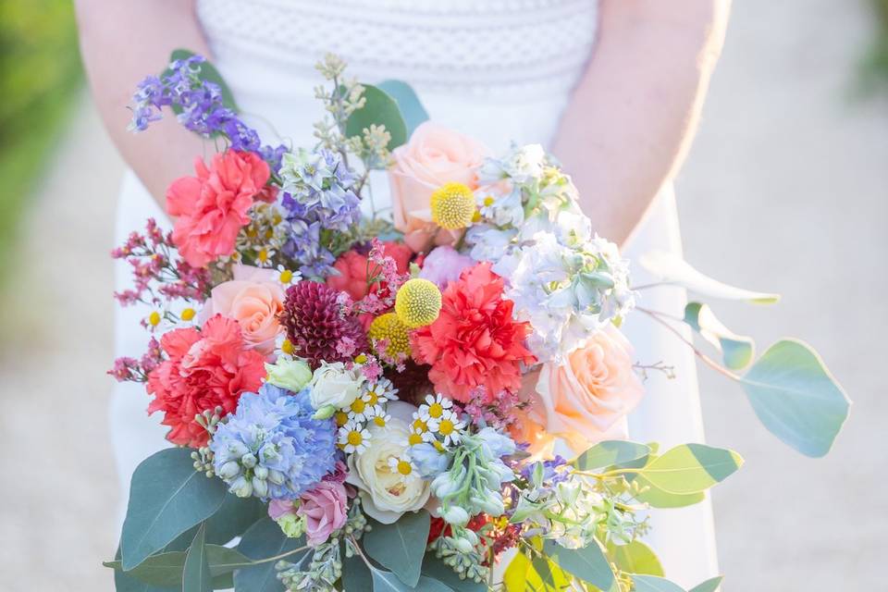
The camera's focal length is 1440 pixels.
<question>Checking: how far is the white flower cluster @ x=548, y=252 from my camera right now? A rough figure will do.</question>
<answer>Roughly 0.70 metres.</answer>
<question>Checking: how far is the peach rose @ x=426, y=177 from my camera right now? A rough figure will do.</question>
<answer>Roughly 0.81 metres.</answer>
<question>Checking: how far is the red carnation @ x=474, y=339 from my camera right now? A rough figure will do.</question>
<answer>Roughly 0.72 metres.</answer>
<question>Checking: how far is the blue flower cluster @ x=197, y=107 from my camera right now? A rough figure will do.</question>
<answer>Roughly 0.79 metres.</answer>
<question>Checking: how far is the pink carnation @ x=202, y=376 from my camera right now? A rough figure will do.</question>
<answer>Roughly 0.73 metres.</answer>
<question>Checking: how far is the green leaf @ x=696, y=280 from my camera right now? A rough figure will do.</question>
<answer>Roughly 0.85 metres.</answer>
